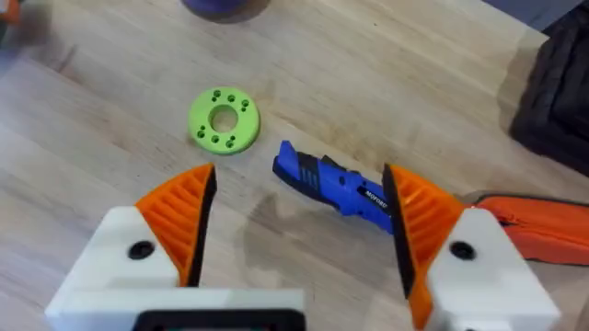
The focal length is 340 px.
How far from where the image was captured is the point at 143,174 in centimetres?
42.9

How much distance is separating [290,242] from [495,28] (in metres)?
0.431

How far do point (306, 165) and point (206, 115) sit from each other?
0.142 metres

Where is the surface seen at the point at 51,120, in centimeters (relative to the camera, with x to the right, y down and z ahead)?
(-31.7, -5.1, 43.1)

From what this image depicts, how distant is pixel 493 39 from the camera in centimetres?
49.4

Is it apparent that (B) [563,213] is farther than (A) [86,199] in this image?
No

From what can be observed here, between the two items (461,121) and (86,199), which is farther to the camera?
(461,121)

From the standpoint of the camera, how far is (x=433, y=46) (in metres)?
0.486

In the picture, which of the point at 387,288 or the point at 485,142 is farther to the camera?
the point at 485,142

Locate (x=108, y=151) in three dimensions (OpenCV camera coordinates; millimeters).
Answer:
(-243, -12, 430)

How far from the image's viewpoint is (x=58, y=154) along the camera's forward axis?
0.425 metres

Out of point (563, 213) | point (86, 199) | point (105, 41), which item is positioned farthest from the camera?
point (105, 41)

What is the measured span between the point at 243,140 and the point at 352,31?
223 mm

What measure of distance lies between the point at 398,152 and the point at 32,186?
1.536ft

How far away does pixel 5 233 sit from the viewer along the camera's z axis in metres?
0.406

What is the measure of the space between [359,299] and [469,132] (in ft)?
0.890

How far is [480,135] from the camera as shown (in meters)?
0.468

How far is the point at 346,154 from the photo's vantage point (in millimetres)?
451

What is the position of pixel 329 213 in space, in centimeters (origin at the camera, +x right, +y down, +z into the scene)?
(4.0, 6.9, 43.7)

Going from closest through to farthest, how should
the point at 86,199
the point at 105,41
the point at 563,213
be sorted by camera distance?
the point at 563,213, the point at 86,199, the point at 105,41

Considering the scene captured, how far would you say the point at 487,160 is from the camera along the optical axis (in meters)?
0.463

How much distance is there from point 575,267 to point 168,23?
0.640m

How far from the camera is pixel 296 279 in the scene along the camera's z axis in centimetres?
42.1
